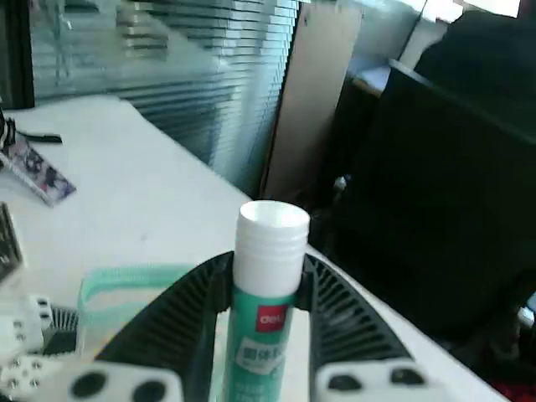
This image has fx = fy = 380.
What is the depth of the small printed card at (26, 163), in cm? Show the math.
Physical size ≈ 10.1 cm
Edge pixels: (7, 144), (63, 199)
Size in the image = √((63 − 7)² + (199 − 144)²) = 78 px
Depth = focal length × physical size / size in the image = 380 × 10.1 / 78 = 49.2 cm
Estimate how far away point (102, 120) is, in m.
0.705
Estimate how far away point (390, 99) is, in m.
0.788
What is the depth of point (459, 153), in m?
0.720
